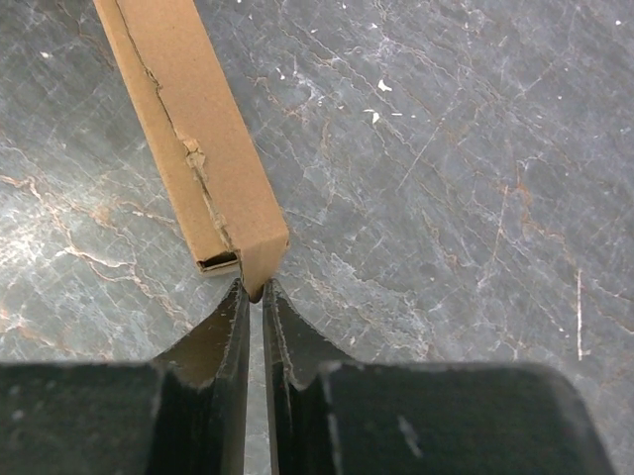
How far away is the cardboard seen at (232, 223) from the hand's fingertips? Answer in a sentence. The separation between the fingertips and the cardboard seen at (232, 223) measures 0.028 metres.
